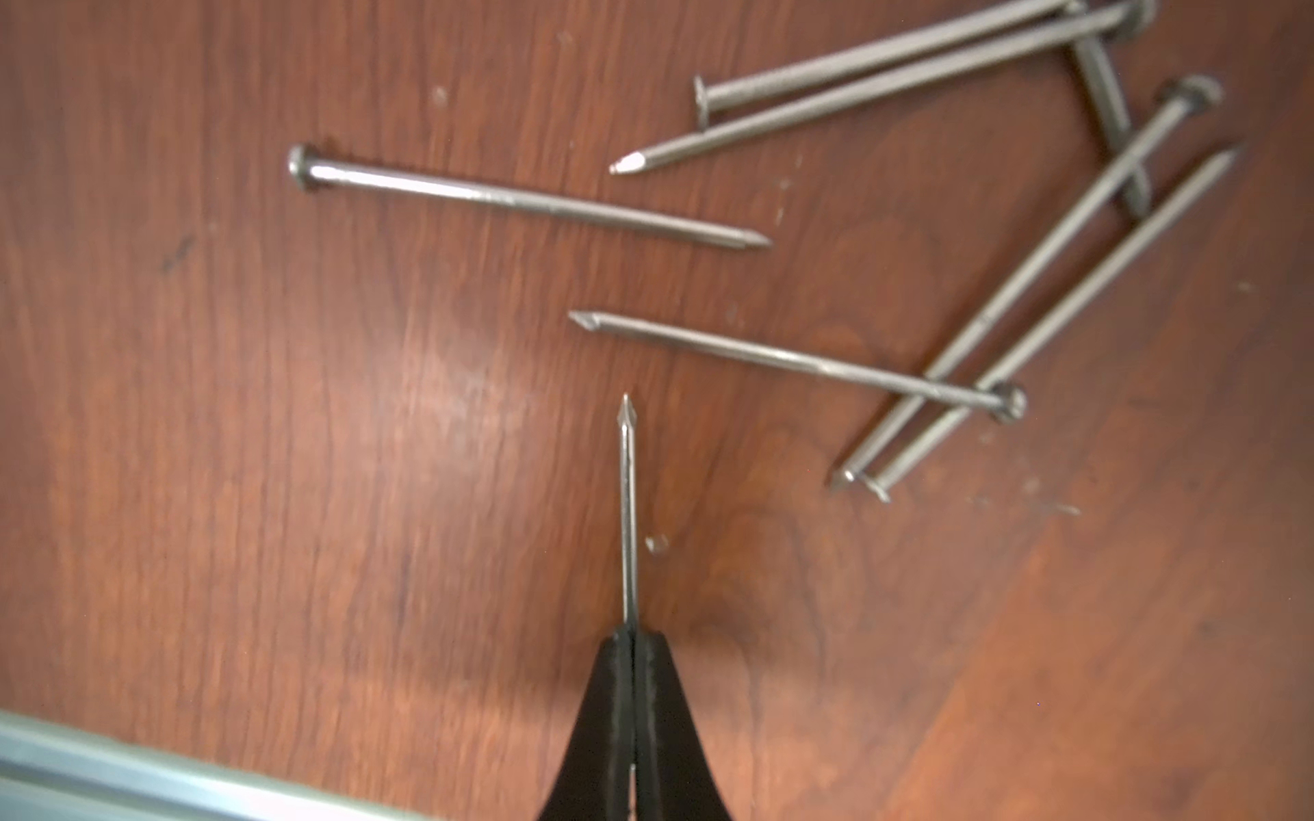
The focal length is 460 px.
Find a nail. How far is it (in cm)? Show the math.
Pixel: (1001, 400)
Edge pixels: (579, 325), (1025, 405)
Size in the image = sqrt((1025 - 579)**2 + (405 - 325)**2) = 453 px
Real size ~ 7.8 cm
Depth = focal length * real size / size in the image = 460 * 7.8 / 453 = 7.9 cm
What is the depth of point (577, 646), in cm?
9.7
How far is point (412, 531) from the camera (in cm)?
9.0
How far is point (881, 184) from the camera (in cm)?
7.5
